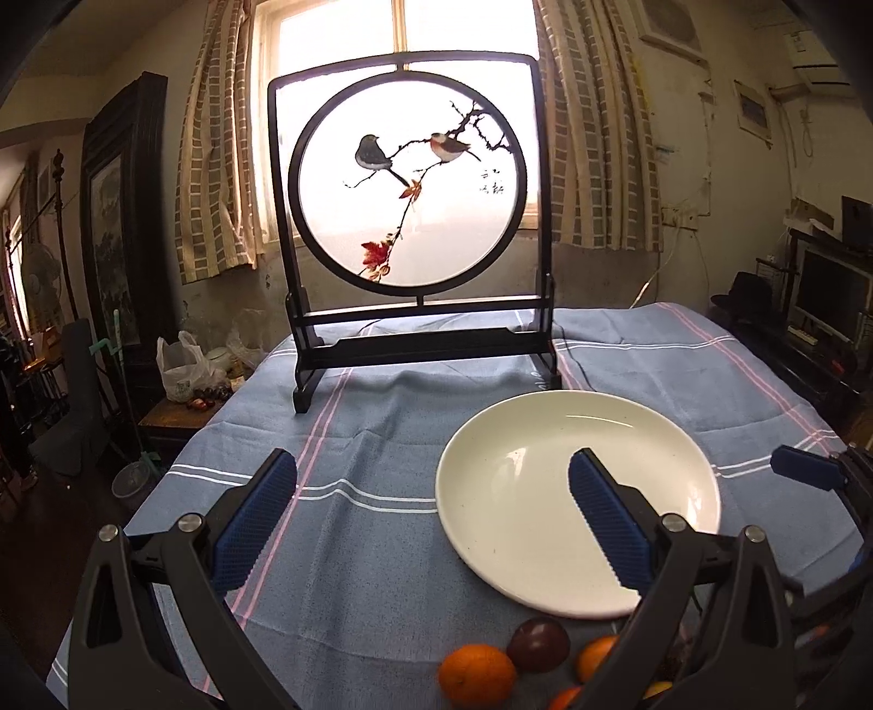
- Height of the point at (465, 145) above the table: 31 cm.
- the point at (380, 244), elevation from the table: 19 cm.
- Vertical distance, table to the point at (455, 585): 0 cm.
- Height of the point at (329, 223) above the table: 22 cm.
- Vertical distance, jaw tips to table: 15 cm.
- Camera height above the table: 24 cm.
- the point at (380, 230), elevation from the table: 20 cm.
